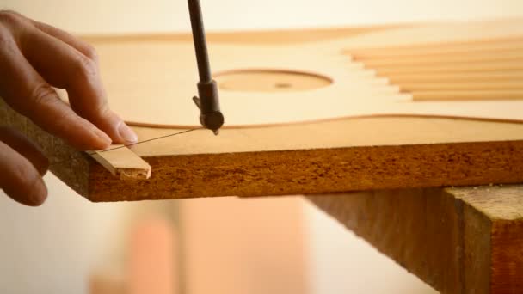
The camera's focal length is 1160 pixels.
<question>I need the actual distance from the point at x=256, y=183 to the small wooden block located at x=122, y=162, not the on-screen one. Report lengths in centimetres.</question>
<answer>Approximately 9.5 centimetres.</answer>
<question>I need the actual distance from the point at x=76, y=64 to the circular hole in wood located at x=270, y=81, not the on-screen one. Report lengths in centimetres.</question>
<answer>Approximately 29.1 centimetres.</answer>
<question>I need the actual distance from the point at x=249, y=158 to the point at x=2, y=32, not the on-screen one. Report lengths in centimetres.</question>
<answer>Approximately 18.1 centimetres.</answer>
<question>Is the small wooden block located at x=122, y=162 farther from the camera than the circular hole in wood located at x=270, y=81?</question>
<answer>No.</answer>
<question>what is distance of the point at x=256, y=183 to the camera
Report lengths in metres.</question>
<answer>Approximately 0.771 metres.</answer>
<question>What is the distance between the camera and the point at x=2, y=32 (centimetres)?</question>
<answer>Approximately 75.3 centimetres.</answer>
